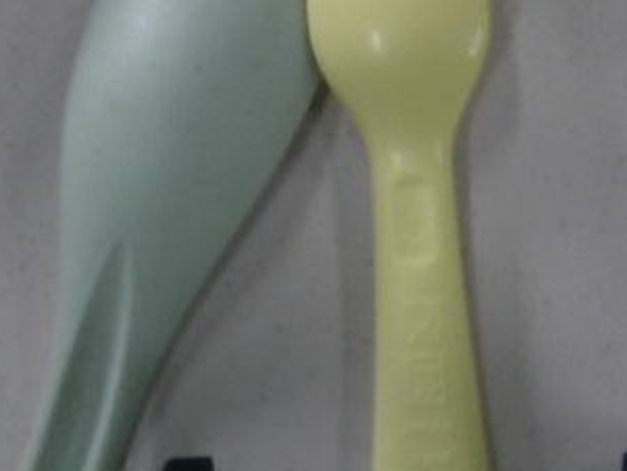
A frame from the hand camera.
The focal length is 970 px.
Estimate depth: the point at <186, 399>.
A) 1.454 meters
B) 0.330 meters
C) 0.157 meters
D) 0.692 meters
C
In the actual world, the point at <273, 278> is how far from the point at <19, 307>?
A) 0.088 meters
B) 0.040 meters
B
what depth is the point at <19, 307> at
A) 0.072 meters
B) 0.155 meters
B
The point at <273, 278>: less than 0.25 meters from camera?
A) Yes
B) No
A
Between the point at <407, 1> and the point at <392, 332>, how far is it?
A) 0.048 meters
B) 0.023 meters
A
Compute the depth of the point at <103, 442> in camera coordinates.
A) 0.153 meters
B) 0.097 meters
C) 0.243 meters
A
